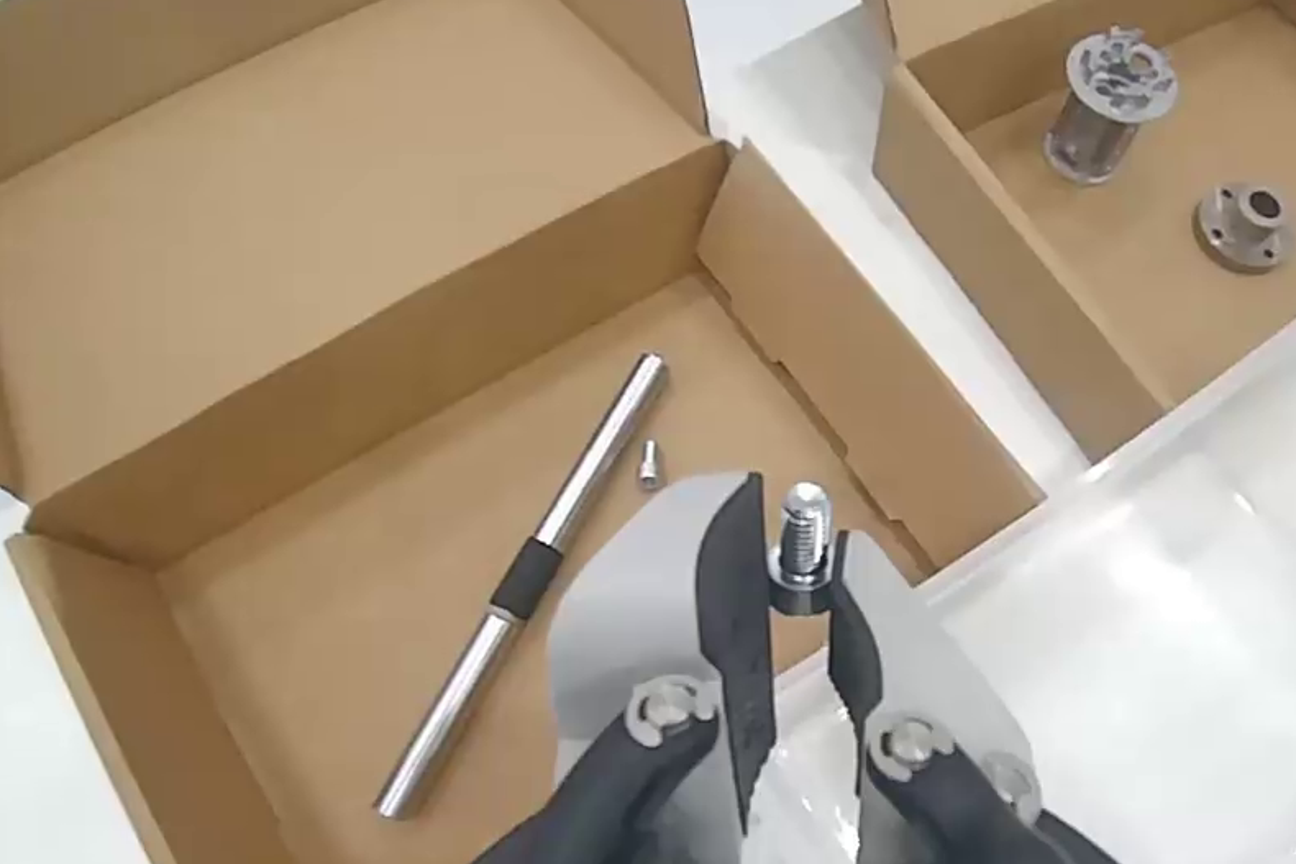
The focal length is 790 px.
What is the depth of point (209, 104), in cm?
36.1
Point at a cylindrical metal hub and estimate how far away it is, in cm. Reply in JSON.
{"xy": [1114, 104], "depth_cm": 37.3}
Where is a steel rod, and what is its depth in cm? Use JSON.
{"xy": [538, 584], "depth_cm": 33.5}
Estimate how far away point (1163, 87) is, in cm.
37.1
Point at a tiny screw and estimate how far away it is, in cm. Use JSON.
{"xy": [652, 459], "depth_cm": 36.0}
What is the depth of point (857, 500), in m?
0.369
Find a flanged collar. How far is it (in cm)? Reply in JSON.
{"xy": [1245, 222], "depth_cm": 39.8}
